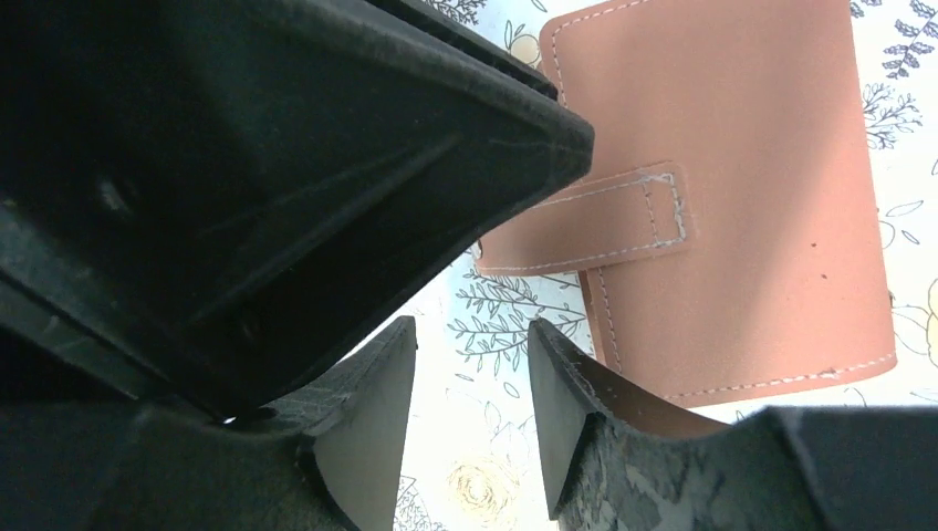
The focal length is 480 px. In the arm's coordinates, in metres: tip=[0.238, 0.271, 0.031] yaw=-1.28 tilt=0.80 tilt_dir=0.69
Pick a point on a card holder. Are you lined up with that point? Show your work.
Card holder: at (715, 227)
Spot straight below the gripper: (499, 310)
Offset right in the image ≈ 0.067 m
Offset up in the image ≈ 0.032 m
Image right, in the arm's axes = (cos(yaw), sin(yaw)) = (cos(-1.28), sin(-1.28)) = (0.287, -0.958)
Image up, in the arm's axes = (-sin(yaw), cos(yaw)) = (0.958, 0.287)
Move = offset right × image right + offset up × image up = 0.067 × (0.287, -0.958) + 0.032 × (0.958, 0.287) = (0.050, -0.055) m
New position = tip + move = (0.238, 0.271) + (0.050, -0.055) = (0.288, 0.216) m
Distance to move = √(0.050² + (-0.055)²) = 0.074 m
Lined up (within 0.02 m)? 0.074 ≥ 0.02, so no
